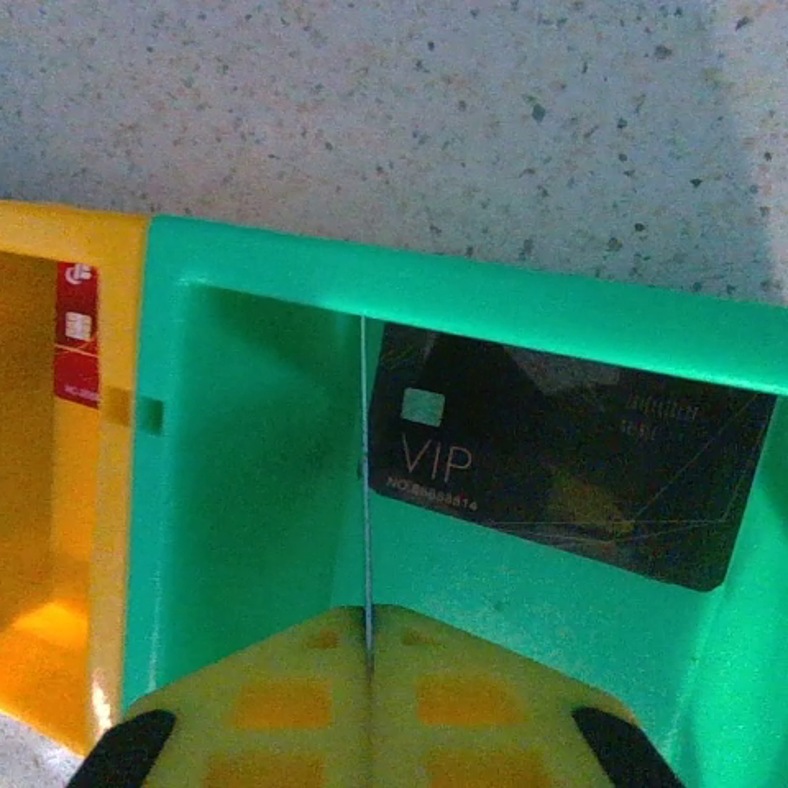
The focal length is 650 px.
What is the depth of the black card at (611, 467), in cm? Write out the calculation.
Real size: about 9.0 cm
Edges: (370, 419), (747, 494)
Apparent size = sqrt((747 - 370)^2 + (494 - 419)^2) = 384 px
Distance = focal length * real size / apparent size = 650 * 9.0 / 384 = 15.2 cm
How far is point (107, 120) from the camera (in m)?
0.209
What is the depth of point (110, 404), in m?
0.121
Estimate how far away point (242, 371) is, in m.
0.126
